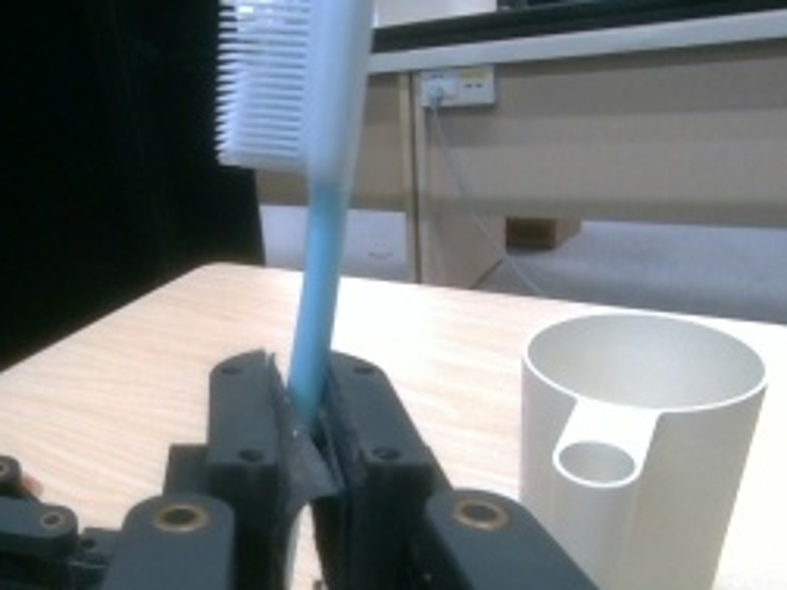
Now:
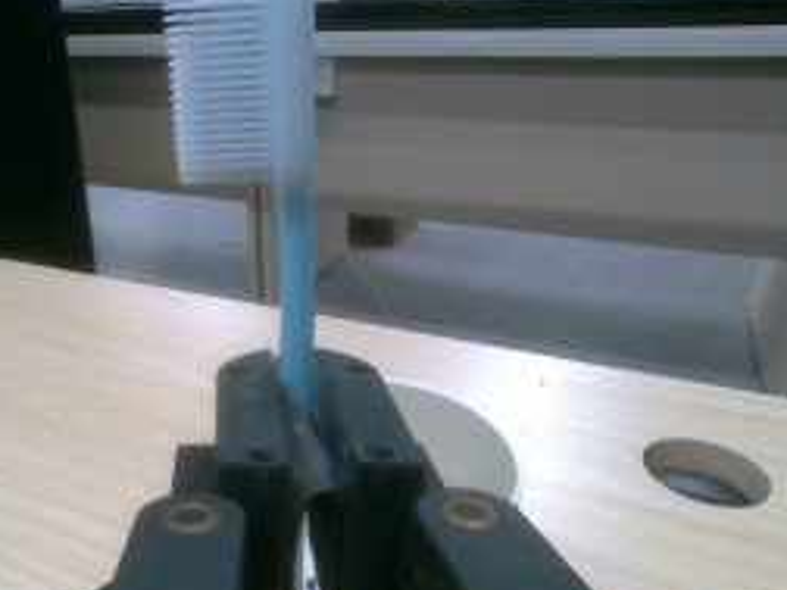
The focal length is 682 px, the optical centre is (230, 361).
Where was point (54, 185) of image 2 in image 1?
[229, 204]
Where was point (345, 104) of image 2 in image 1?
[506, 110]
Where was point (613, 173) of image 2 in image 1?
out of view
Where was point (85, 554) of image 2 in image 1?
hidden
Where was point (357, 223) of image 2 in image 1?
[516, 227]
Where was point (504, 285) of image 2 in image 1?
[682, 284]
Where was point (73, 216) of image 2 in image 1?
[244, 232]
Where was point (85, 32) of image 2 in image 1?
hidden
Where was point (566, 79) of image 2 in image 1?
[755, 62]
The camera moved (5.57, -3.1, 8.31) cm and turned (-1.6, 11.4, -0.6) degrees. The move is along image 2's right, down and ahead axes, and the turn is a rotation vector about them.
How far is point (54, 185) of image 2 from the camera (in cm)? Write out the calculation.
In image 1: (229, 204)
Lens distortion: small
Corrected for the turn = (229, 204) rotated by (1.6, -11.4, 0.6) degrees = (93, 180)
Shift in x = 93 - 54 = 39 px
Pixels from centre = 93 - 230 = -137 px
Depth = (focal length × move right - pixels from centre × move ahead) / shift = (682 × 5.57 - (-137) × 8.31) / 39 = (3798.74 - (-1138.47)) / 39 = 4937.21 / 39 = 126.6 cm
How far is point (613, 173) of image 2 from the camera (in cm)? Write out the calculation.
In image 1: out of view, so can't triangulate
Estimated depth ≈ 122.1 cm
